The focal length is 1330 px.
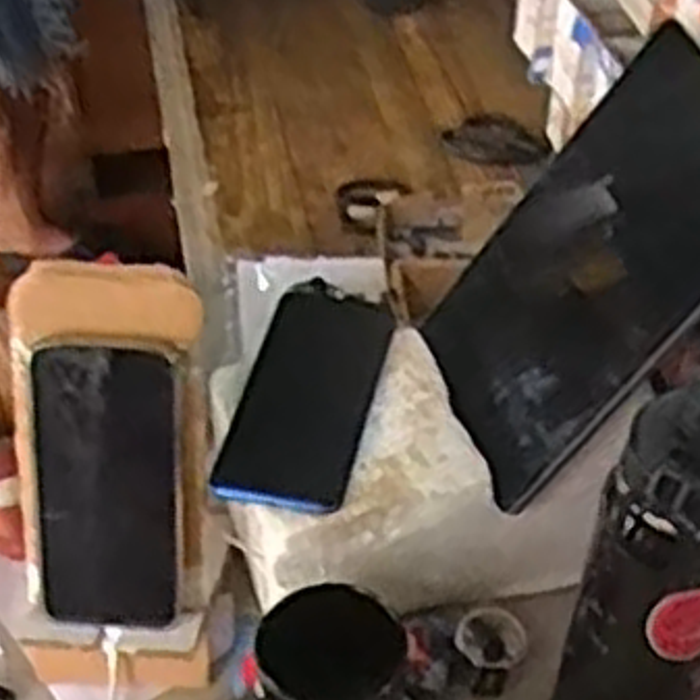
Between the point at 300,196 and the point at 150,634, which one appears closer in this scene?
the point at 150,634

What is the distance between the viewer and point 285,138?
1301mm

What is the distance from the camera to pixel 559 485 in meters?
0.810

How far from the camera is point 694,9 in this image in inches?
32.07

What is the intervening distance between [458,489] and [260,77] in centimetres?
70.6

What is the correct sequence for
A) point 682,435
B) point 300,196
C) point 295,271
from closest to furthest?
point 682,435
point 295,271
point 300,196

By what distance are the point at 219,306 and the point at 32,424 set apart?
327 millimetres

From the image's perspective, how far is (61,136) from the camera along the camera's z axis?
2.428 meters

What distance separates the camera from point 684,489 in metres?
0.588

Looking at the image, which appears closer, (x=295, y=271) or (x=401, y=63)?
(x=295, y=271)

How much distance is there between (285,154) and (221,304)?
268 millimetres

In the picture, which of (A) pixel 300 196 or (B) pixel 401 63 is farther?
(B) pixel 401 63

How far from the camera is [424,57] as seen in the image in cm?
145.5

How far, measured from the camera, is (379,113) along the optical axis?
4.240 feet

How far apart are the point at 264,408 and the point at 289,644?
15.9 centimetres

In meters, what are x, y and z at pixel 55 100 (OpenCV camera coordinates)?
(-0.485, -0.408, 2.286)

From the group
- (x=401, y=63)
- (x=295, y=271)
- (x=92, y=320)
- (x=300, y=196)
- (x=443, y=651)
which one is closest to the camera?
(x=92, y=320)

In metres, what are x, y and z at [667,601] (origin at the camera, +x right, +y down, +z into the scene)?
(0.156, 0.123, 0.638)

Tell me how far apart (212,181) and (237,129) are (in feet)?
0.243

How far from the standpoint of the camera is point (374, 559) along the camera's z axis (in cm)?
79.8

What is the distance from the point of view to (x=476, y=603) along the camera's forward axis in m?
0.859

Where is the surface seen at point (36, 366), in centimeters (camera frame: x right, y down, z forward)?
(-17.1, 1.0, 74.2)

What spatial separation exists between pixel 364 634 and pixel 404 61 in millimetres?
811
